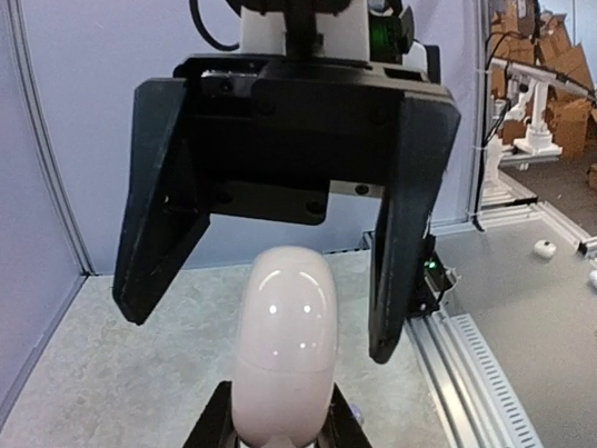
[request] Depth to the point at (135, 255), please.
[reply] ~9.3 centimetres
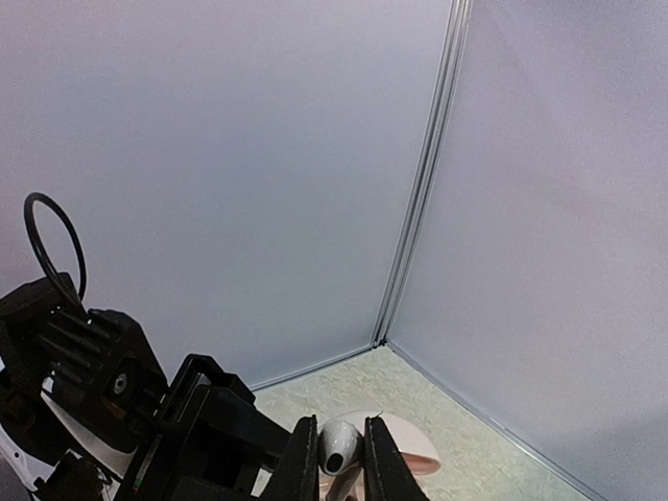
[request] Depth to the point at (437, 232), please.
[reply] ~78.1 centimetres
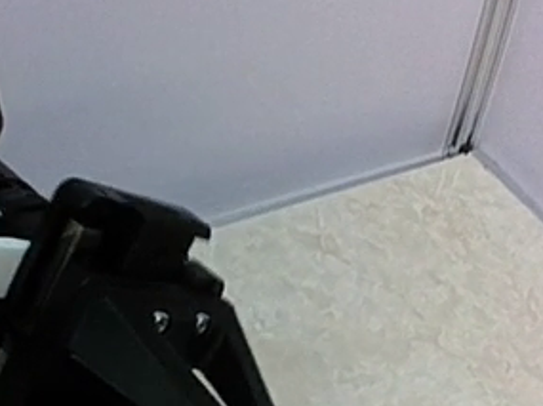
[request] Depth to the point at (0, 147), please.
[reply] ~58.3 centimetres
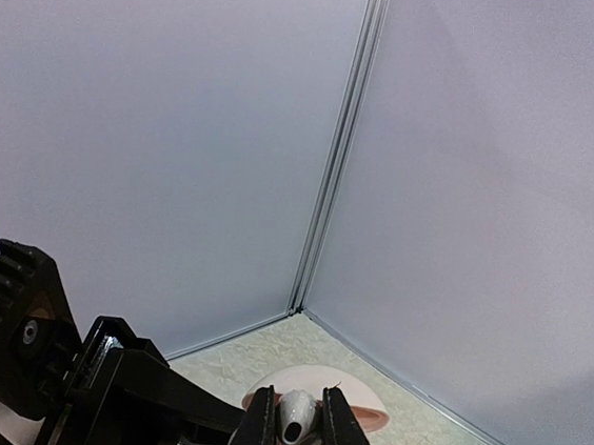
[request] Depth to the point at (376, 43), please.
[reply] ~69.6 centimetres
